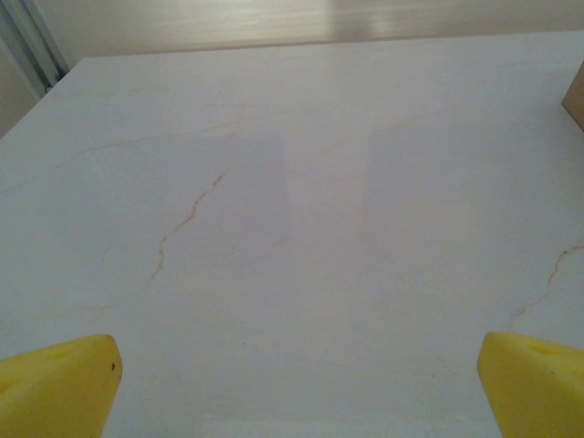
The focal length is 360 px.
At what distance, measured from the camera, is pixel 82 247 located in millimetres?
215

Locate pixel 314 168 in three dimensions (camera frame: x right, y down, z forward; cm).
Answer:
(1.5, -3.5, 25.1)

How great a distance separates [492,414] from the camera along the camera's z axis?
0.459ft

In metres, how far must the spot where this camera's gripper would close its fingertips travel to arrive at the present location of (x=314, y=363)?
0.072

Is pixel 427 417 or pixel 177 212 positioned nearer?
pixel 427 417

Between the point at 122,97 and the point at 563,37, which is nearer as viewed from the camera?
the point at 122,97

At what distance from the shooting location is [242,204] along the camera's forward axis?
231 millimetres

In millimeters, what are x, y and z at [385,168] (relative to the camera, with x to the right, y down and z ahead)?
(64, -34, 246)

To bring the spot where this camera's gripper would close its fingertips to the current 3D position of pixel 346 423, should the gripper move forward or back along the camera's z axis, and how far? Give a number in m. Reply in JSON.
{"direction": "forward", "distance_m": 0.048}

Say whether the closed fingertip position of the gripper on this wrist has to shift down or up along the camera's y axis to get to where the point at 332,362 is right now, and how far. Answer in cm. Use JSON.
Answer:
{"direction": "down", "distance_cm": 2.9}

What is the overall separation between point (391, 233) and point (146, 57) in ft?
1.171

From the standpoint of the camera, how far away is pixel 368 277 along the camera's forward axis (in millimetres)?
187

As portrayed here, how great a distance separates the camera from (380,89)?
321 millimetres

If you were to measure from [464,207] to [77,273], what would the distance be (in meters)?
0.230

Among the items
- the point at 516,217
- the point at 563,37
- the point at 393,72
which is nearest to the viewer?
the point at 516,217

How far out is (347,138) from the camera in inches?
10.77

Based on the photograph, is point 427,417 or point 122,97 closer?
point 427,417

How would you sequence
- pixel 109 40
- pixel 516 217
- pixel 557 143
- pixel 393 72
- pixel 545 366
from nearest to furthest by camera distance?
pixel 545 366, pixel 516 217, pixel 557 143, pixel 393 72, pixel 109 40

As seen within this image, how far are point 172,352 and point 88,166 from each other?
0.579 feet

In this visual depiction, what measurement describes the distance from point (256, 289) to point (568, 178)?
20.9 centimetres

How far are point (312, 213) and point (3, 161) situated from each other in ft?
0.838

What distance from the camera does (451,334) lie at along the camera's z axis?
0.536 ft

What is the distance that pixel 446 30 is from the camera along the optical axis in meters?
0.399

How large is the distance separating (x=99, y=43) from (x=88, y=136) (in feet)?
0.622

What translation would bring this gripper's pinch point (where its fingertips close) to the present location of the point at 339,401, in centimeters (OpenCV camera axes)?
(1.8, 4.0, 5.4)

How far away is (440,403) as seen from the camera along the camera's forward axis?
0.144m

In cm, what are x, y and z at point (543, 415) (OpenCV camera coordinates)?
(5.0, 4.0, 7.1)
